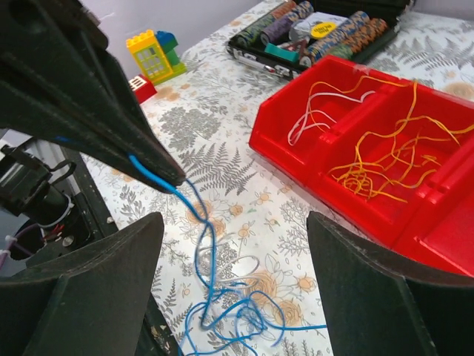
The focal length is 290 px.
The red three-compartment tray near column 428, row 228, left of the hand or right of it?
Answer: right
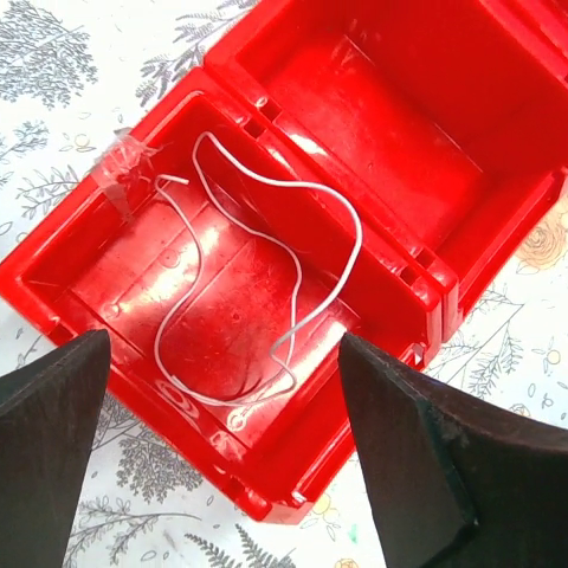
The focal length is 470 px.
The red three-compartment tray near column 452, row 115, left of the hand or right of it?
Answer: right
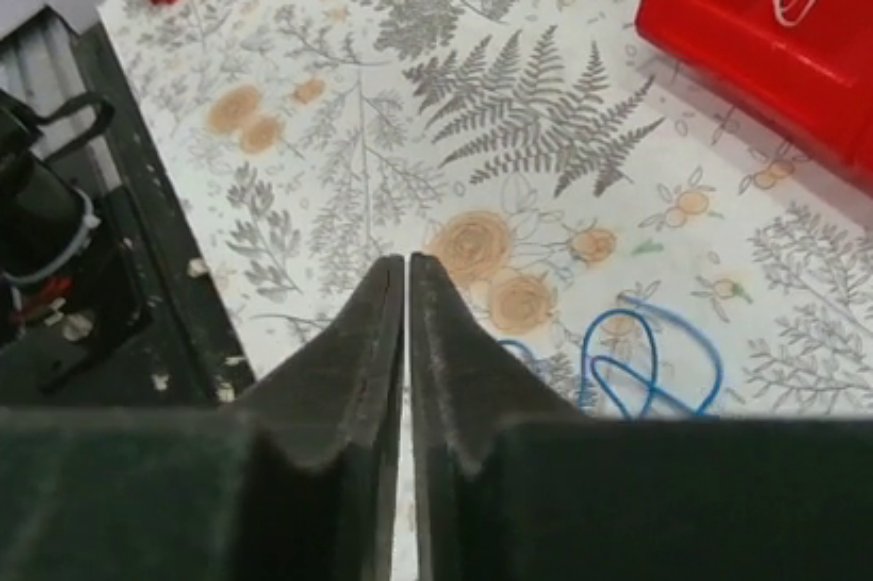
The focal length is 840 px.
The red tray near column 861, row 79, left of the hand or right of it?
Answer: right
